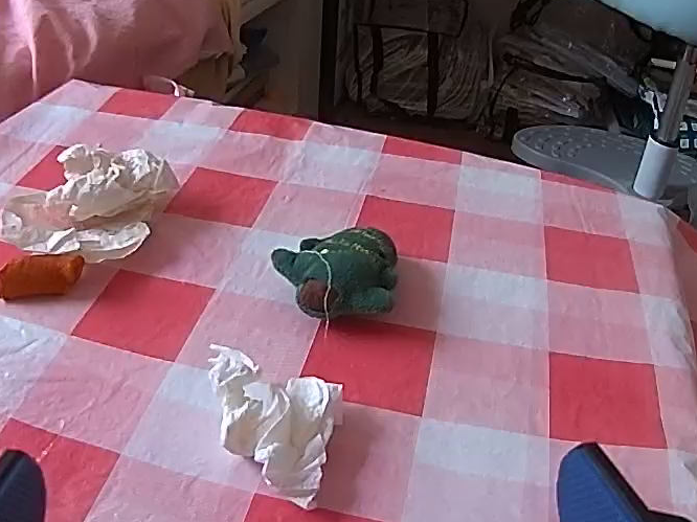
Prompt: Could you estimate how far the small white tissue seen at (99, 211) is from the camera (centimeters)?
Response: 35.4 centimeters.

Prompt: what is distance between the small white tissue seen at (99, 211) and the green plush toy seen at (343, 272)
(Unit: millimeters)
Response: 148 millimeters.

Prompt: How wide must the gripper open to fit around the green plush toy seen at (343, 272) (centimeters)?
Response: 5.3 centimeters.

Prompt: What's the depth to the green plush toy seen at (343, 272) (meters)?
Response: 0.303 meters.

